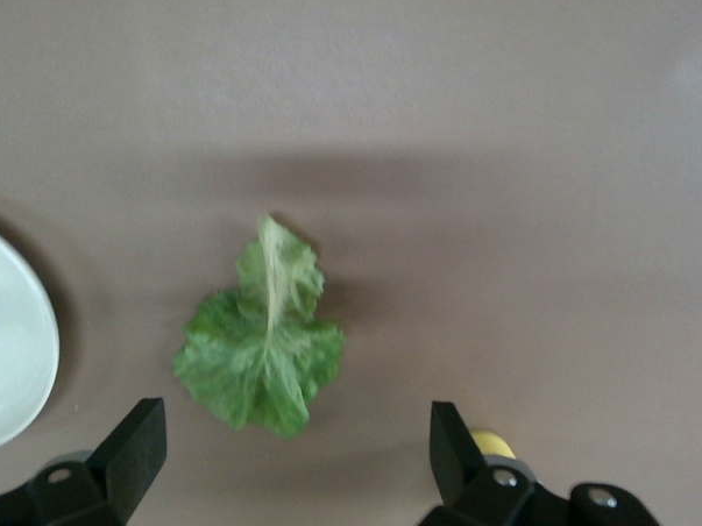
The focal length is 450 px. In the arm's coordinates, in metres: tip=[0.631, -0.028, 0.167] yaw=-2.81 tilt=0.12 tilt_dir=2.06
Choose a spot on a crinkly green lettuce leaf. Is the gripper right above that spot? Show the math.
Crinkly green lettuce leaf: pixel (257, 356)
Where the gripper would land: (310, 280)
Error right in the picture ≈ -0.039 m
Error up in the picture ≈ -0.057 m
Picture right, in the arm's axes = (cos(yaw), sin(yaw)) = (cos(-2.81), sin(-2.81)) = (-0.946, -0.326)
Picture up, in the arm's axes = (-sin(yaw), cos(yaw)) = (0.326, -0.946)
Move = error right × picture right + error up × picture up = -0.039 × (-0.946, -0.326) + (-0.057) × (0.326, -0.946) = (0.018, 0.067) m
Target = tip + move = (0.631, -0.028) + (0.018, 0.067) = (0.649, 0.039) m
Distance to move = √(0.018² + 0.067²) = 0.069 m
Lined up (within 0.02 m)? 0.069 ≥ 0.02, so no
